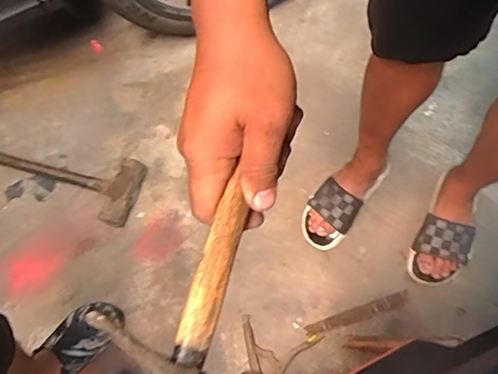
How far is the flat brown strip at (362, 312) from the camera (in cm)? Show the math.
Edges: (306, 333), (408, 296)
Real span ≈ 24.3 cm
Apparent span = √((408 − 306)² + (333 − 296)²) = 109 px
Focal length ≈ 480 px
Depth = focal length × real span ÷ apparent span = 480 × 24.3 ÷ 109 = 107.0 cm
